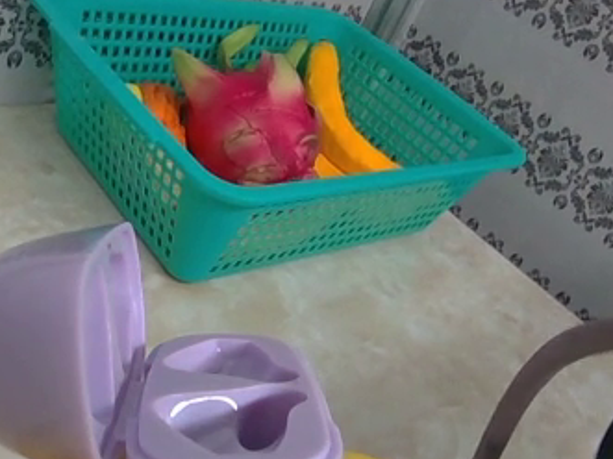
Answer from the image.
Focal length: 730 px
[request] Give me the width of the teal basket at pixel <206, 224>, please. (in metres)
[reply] 0.363 m
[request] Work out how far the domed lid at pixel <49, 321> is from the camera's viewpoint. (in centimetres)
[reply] 6.5 cm
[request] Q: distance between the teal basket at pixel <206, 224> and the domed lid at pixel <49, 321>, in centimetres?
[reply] 37.2 cm
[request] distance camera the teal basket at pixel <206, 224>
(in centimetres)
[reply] 43.6 cm
